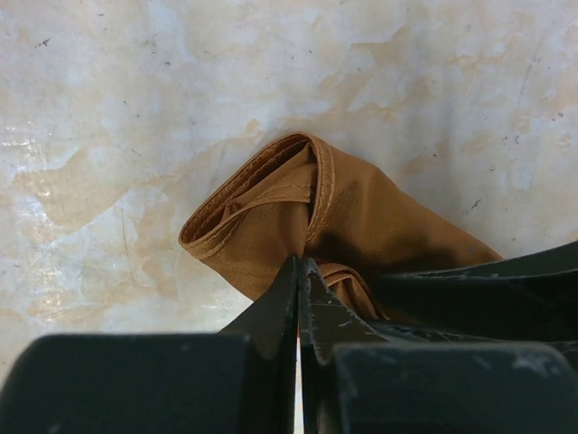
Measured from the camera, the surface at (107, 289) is 6.9 inches away.
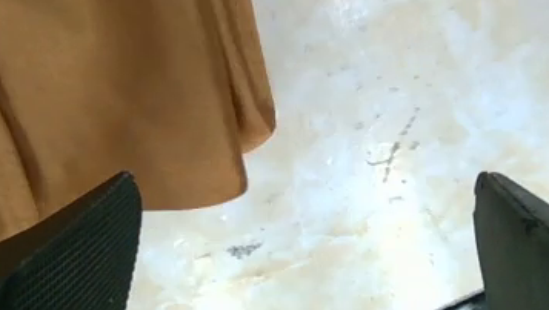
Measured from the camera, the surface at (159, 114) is 7.8 inches away.
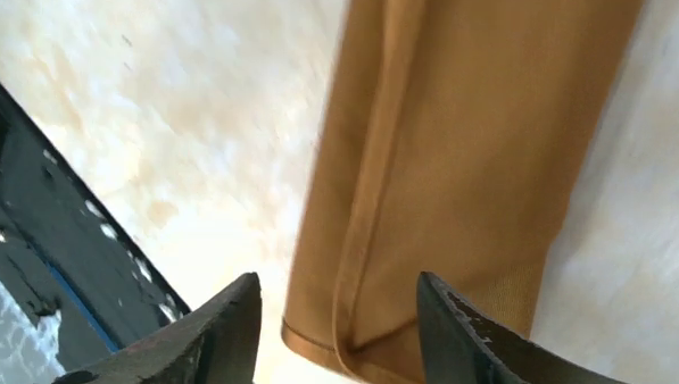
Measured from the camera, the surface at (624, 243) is 6.1 inches away.
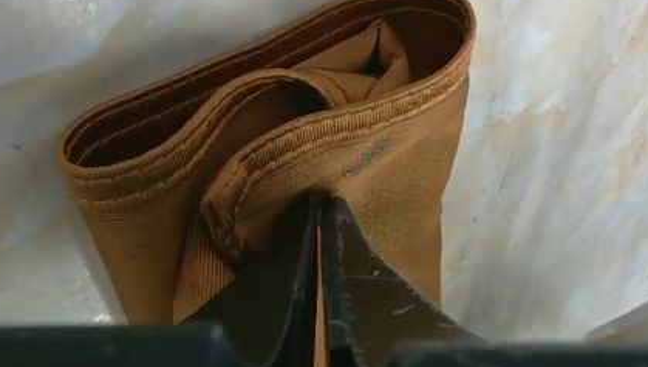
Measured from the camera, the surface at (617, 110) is 10.6 inches away.
